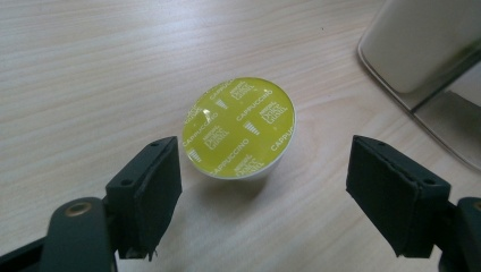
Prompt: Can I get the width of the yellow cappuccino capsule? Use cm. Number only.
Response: 5.3

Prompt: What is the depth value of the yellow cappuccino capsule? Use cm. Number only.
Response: 11.3

